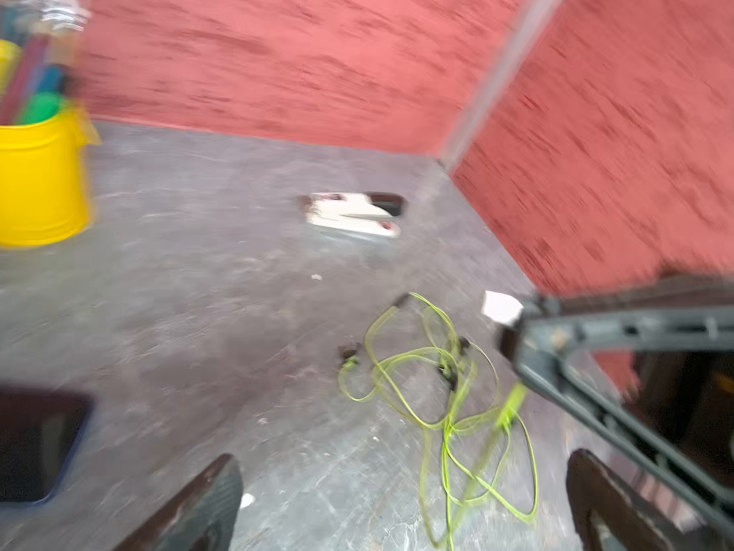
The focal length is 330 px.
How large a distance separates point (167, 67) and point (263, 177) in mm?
168

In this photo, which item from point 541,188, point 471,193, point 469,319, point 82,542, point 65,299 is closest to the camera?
point 82,542

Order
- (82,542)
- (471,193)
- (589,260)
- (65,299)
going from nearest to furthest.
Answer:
(82,542)
(65,299)
(589,260)
(471,193)

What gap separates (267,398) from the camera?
1.099 feet

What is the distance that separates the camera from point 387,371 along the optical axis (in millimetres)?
401

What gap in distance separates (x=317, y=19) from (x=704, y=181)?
648 mm

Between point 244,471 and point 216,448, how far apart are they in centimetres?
3.0

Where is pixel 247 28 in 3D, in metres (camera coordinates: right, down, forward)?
(-0.160, -0.315, 0.479)

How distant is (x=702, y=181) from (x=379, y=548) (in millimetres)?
671

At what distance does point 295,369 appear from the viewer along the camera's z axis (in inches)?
14.30

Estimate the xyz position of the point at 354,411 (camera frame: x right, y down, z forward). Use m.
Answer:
(-0.012, 0.135, 0.357)

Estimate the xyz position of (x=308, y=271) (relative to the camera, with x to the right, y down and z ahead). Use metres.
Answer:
(-0.074, -0.005, 0.451)

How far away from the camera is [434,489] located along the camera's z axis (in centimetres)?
33.7

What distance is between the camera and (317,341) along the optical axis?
0.393 metres

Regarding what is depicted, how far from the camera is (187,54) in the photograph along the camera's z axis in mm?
476

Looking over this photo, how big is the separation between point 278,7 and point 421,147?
0.431 m

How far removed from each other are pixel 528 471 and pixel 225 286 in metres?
0.413

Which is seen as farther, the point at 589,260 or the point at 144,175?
the point at 589,260

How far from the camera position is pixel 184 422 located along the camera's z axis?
300mm

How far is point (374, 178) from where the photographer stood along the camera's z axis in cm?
65.7

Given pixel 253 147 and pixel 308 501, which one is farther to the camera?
pixel 253 147

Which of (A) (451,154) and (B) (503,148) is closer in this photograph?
(B) (503,148)

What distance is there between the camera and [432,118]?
0.762 metres
